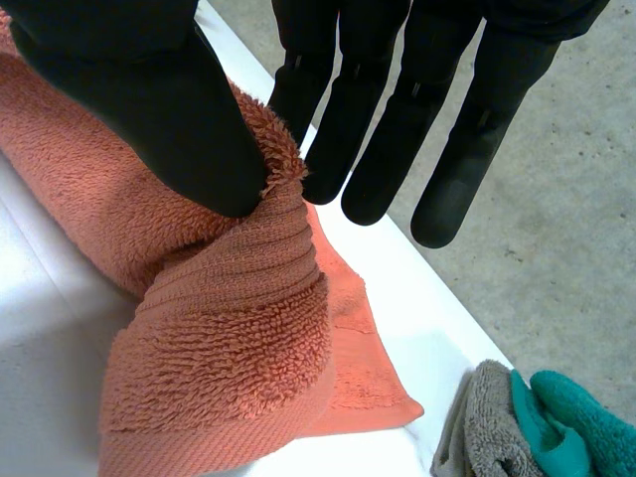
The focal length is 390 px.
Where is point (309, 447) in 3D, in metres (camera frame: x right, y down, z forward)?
(-0.003, 0.108, 0.198)

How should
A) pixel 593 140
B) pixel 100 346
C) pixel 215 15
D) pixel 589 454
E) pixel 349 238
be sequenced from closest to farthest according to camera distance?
pixel 100 346 → pixel 589 454 → pixel 349 238 → pixel 593 140 → pixel 215 15

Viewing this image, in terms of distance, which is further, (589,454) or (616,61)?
(616,61)

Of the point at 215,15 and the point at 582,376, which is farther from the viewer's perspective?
the point at 215,15

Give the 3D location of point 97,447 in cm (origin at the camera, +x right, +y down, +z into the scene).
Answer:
(-7.4, 7.3, 13.3)

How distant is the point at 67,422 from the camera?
0.431 ft

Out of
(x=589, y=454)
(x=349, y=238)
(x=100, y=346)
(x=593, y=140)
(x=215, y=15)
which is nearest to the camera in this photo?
(x=100, y=346)

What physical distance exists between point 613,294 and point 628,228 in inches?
3.71

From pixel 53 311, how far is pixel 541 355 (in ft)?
2.103

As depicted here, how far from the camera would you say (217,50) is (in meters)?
0.557

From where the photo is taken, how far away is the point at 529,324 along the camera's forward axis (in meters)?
0.589

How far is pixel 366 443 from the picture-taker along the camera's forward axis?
0.230 metres

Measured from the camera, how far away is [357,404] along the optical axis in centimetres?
24.0

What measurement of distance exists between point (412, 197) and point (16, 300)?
0.565m

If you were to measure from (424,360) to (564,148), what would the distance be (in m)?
0.383

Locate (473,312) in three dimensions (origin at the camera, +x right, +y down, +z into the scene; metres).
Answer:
(0.252, 0.123, 0.619)

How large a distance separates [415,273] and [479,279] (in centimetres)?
13.7

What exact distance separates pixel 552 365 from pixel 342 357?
0.480 m

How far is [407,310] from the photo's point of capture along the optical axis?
422 millimetres

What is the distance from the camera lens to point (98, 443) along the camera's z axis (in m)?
0.134

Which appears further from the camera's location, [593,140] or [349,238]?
[593,140]

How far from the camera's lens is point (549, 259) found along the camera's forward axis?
0.566 meters

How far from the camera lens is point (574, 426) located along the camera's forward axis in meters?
0.247
